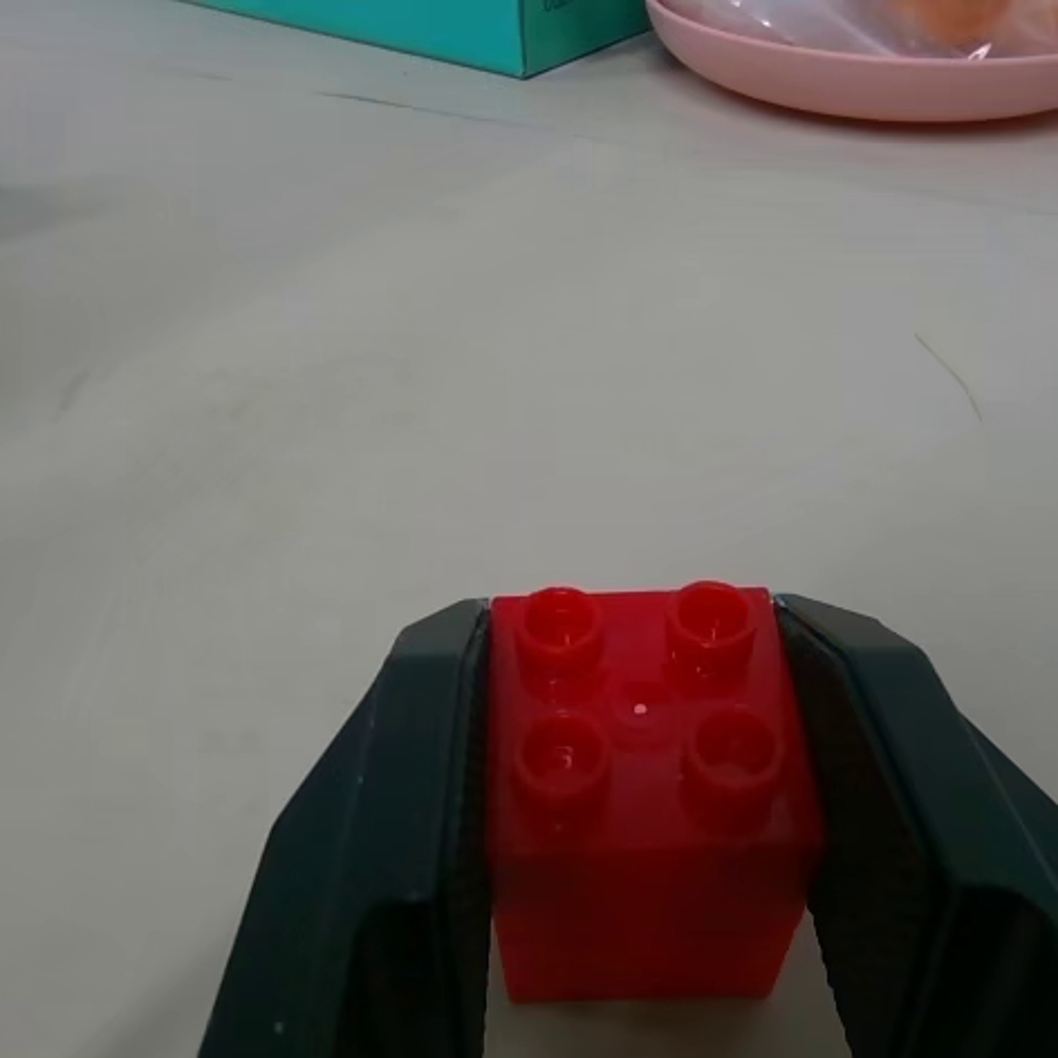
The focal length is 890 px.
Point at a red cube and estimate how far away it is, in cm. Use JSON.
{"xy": [653, 783], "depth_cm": 7.5}
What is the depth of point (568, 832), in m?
0.073
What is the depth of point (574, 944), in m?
0.082
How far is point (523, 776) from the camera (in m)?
0.072
